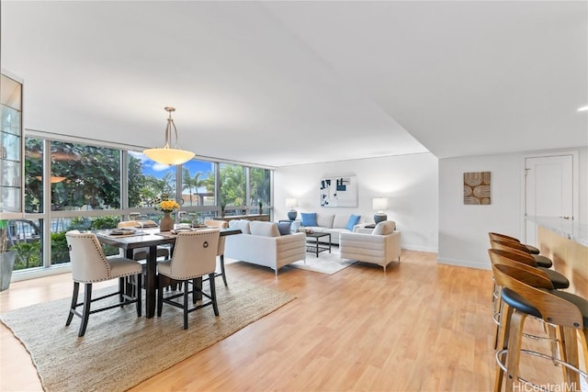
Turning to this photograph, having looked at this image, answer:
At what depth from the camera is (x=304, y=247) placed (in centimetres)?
495

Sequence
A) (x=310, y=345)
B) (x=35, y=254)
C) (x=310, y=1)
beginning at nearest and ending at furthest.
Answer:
(x=310, y=1) < (x=310, y=345) < (x=35, y=254)

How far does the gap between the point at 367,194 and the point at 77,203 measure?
6354 mm

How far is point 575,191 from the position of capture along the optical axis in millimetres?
4156

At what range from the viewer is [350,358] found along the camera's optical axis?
2.14 meters

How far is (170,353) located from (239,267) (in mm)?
2678

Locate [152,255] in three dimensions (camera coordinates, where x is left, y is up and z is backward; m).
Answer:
(1.53, -0.64, -2.87)

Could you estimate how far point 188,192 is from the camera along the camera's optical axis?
6.57 meters

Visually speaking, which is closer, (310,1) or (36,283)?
(310,1)

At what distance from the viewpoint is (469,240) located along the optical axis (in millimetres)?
4922

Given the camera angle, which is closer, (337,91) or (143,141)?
(337,91)

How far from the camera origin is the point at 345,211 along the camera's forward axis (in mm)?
7539

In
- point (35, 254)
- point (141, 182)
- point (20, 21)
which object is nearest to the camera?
point (20, 21)

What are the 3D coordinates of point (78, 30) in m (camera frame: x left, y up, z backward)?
(1.41, 1.09, -1.75)

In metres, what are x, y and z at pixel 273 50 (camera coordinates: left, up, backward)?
(0.15, 1.06, -1.95)

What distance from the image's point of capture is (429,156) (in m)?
6.28

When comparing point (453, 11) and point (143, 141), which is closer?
point (453, 11)

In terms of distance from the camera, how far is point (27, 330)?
2.54m

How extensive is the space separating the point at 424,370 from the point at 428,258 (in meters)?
4.03

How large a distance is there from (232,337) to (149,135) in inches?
142

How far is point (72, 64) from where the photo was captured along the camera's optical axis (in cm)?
216

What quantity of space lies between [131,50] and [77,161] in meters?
4.00

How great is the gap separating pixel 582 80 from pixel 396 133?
2621mm
